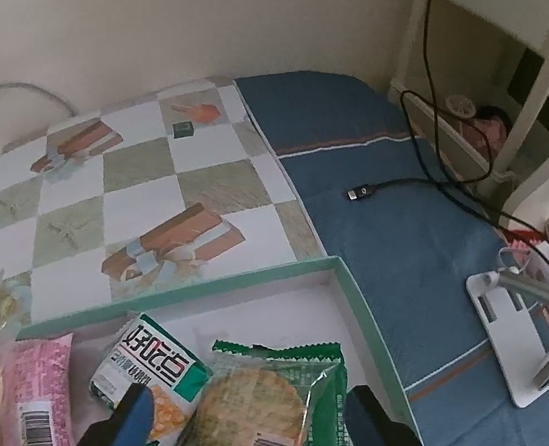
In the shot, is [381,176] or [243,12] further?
[243,12]

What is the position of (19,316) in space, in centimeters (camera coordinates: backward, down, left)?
(-19.2, 5.9, 18.4)

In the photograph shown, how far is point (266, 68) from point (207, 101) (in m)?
0.12

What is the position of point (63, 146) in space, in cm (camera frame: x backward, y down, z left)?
(-31.3, -9.4, 22.0)

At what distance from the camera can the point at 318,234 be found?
0.26 m

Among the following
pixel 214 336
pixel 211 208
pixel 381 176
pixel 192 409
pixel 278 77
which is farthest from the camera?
pixel 278 77

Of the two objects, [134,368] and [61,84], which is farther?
[61,84]

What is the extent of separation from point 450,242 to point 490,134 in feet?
0.93

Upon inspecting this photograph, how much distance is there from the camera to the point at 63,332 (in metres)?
0.17

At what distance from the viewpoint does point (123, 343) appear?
0.541 feet

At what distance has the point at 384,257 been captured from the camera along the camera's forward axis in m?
0.25

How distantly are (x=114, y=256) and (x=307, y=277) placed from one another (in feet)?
0.45

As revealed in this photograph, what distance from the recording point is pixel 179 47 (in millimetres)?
361

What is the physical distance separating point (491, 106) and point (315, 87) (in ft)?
1.30

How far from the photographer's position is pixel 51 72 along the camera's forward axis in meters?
0.31

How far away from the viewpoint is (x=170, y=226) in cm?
25.1

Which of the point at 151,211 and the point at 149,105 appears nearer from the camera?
the point at 151,211

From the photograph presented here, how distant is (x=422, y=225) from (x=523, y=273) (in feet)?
0.38

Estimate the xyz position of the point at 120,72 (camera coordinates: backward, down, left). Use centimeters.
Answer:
(-35.0, -18.8, 17.3)

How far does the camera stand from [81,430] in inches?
5.85

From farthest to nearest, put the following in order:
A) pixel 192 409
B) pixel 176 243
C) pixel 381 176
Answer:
pixel 381 176, pixel 176 243, pixel 192 409

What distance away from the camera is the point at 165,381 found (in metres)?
0.15

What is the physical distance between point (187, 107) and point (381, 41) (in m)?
0.30
